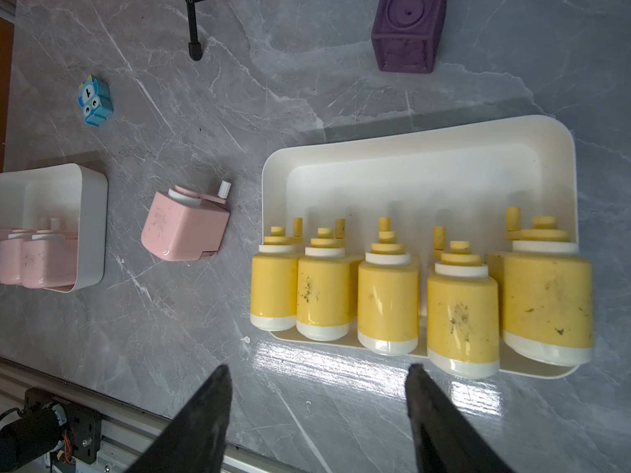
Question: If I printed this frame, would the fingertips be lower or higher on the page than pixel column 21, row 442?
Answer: higher

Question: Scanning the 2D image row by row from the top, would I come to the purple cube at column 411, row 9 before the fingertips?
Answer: yes

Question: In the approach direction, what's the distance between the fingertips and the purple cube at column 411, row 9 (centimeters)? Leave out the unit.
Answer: 23.1

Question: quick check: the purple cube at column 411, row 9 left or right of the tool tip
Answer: right

